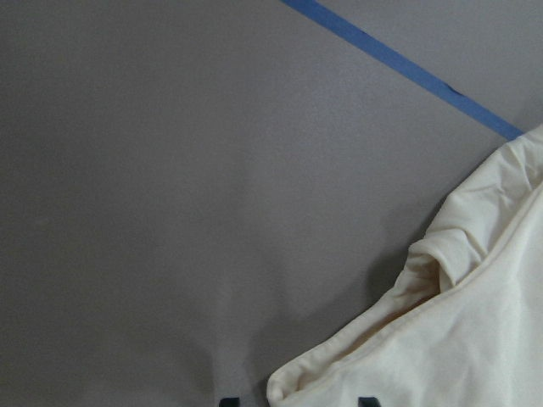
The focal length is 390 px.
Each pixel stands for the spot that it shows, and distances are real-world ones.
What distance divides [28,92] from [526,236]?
0.786ft

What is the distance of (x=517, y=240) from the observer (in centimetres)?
20.4

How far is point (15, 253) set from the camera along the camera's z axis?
140 mm

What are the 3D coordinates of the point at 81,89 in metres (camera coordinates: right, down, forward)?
(-0.073, -0.045, 0.151)

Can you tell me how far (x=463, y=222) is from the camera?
0.197 m

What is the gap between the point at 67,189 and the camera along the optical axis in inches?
5.79

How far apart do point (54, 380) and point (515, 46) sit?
0.296 meters

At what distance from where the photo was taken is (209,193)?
16.7cm

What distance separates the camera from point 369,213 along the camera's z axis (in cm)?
19.1

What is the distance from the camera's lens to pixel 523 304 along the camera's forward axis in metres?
0.214

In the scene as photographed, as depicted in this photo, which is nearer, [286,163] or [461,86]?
[286,163]

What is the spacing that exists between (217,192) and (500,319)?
15.4cm

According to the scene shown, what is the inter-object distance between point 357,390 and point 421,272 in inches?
2.48

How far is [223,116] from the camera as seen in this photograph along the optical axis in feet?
0.561

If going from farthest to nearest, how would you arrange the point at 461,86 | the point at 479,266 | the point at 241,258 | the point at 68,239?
the point at 461,86
the point at 479,266
the point at 241,258
the point at 68,239

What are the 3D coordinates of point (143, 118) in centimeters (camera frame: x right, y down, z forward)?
(-5.2, -3.5, 15.9)

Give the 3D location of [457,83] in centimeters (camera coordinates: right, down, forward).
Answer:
(10.4, -6.8, 22.0)

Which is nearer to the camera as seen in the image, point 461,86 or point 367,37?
point 367,37

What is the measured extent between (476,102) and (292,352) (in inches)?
6.74

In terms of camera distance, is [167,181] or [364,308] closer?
[167,181]

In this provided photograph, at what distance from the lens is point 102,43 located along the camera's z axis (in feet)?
0.508

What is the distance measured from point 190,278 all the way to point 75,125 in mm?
74

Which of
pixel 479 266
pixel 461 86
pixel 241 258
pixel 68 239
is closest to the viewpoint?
pixel 68 239
